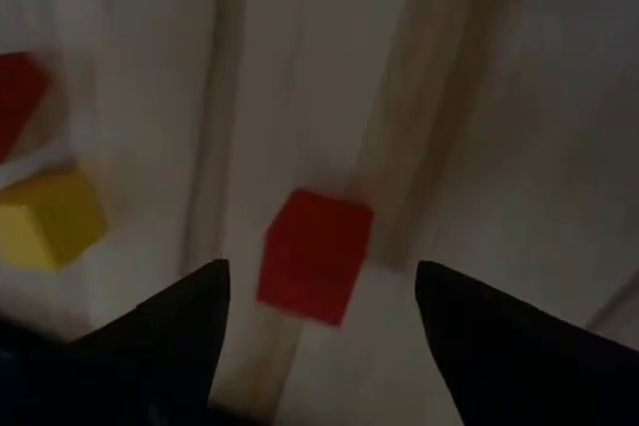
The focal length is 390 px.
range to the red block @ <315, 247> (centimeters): 11.8
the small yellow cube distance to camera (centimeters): 15.1
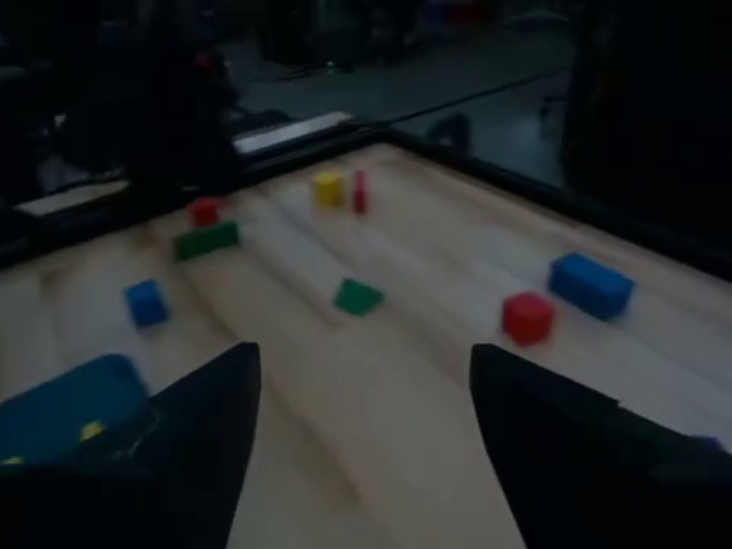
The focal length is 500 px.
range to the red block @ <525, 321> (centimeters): 38.7
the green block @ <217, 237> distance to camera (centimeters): 55.9
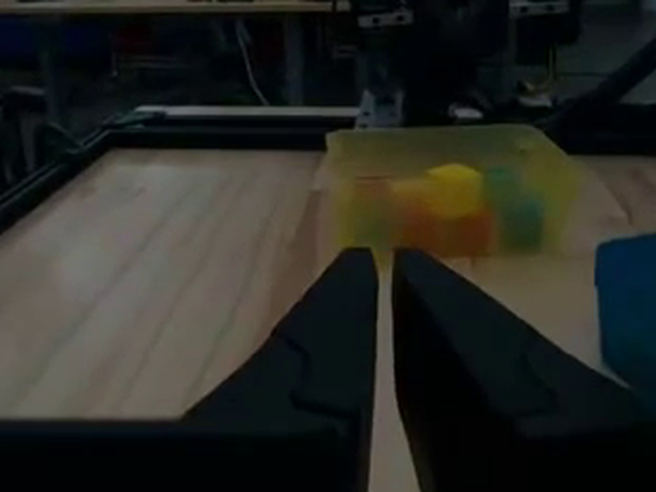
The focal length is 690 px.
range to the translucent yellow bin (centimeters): 51.3
